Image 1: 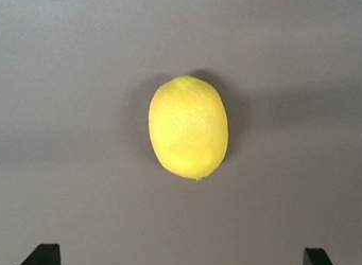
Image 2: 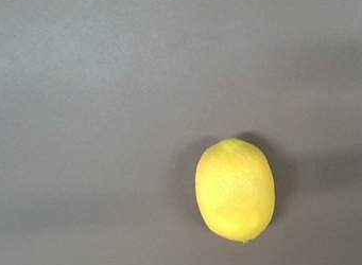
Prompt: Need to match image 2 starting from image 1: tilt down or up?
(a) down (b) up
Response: b

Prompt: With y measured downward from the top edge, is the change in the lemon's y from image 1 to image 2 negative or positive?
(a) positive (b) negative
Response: a

